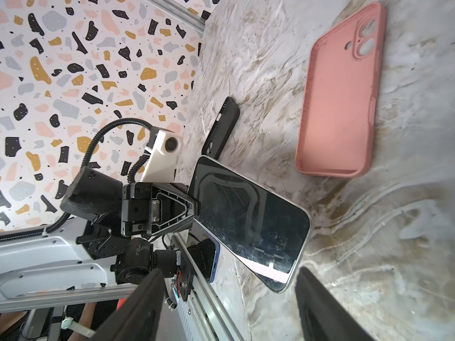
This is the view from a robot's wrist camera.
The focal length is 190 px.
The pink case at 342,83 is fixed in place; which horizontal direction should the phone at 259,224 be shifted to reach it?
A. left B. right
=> B.
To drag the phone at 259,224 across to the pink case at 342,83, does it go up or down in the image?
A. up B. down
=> A.
